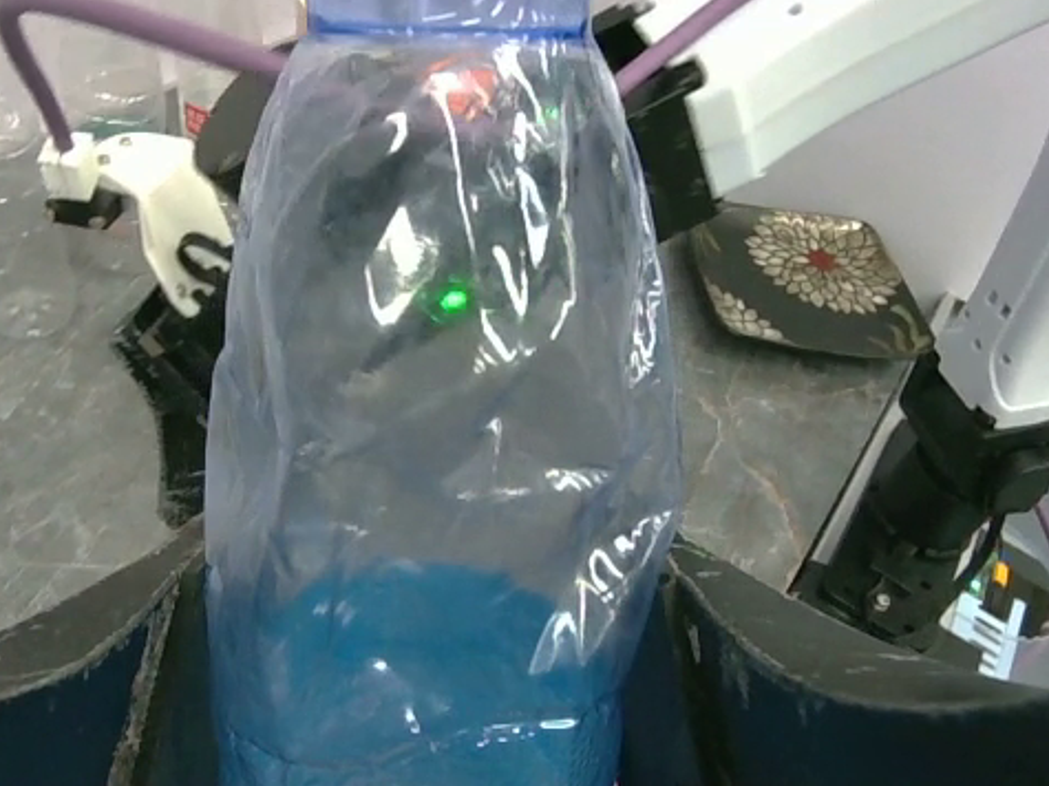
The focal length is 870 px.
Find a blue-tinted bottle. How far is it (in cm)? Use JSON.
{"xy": [442, 413], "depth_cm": 8.0}
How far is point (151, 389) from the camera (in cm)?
36.2
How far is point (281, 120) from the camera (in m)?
0.082
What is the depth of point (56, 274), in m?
0.580
